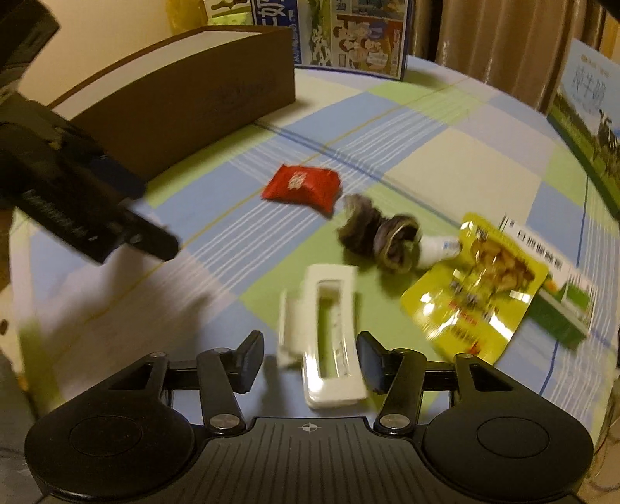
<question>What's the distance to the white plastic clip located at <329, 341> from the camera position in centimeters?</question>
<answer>14.0 centimeters.</answer>
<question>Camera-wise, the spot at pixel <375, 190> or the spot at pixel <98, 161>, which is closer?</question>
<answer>The spot at pixel <98, 161>.</answer>
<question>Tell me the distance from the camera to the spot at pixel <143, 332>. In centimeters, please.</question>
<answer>18.7 centimeters.</answer>
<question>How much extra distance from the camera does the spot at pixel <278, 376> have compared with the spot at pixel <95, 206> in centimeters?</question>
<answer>6.0 centimeters.</answer>
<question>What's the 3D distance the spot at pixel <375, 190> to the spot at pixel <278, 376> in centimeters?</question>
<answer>18.4 centimeters.</answer>
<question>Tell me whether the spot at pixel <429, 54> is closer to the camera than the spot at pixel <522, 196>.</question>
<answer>No.</answer>
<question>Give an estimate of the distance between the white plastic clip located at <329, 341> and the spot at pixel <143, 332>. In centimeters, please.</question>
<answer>14.3 centimeters.</answer>
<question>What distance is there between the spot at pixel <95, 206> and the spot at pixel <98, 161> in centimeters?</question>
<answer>9.8 centimeters.</answer>
